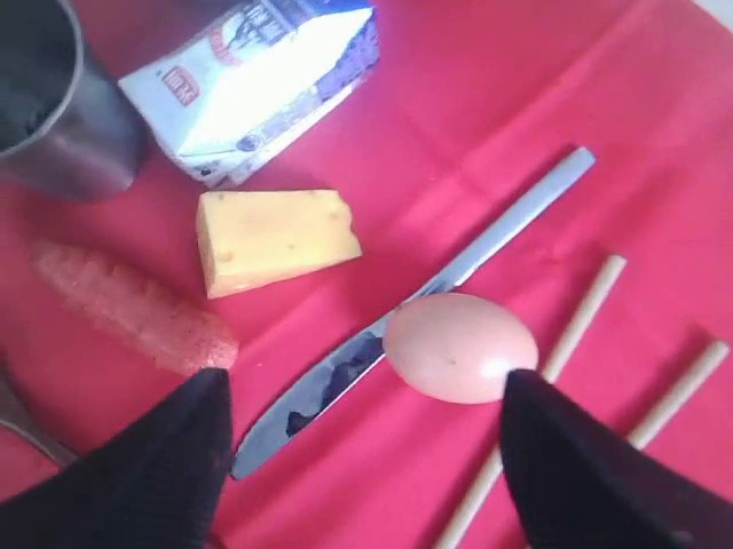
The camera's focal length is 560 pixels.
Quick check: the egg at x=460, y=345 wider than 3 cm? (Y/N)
Y
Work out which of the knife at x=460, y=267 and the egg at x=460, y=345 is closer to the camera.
The egg
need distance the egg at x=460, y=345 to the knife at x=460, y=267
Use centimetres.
4.9 cm
